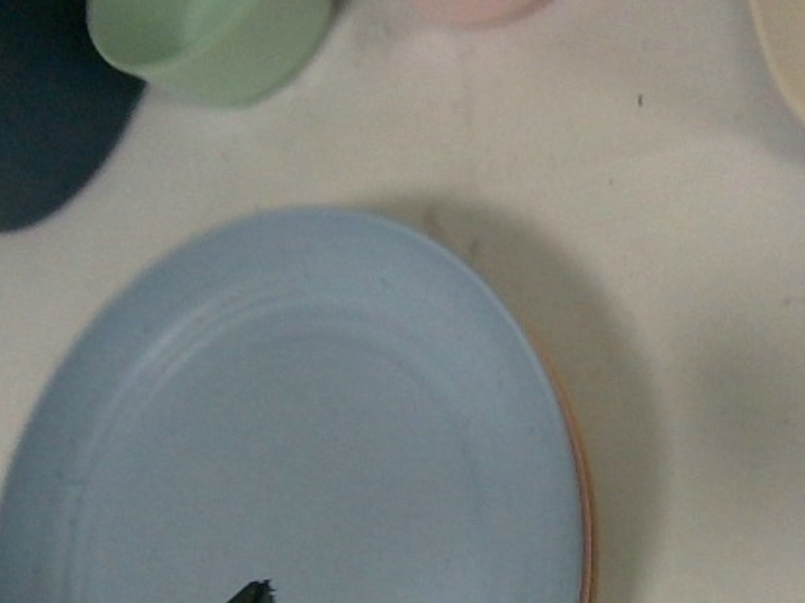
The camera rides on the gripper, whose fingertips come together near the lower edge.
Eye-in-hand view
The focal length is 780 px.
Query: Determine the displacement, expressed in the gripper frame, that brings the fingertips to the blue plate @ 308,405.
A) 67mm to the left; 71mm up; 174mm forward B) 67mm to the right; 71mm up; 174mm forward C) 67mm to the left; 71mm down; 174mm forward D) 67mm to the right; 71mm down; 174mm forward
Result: C)
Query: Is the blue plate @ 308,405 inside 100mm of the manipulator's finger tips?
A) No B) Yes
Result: A)
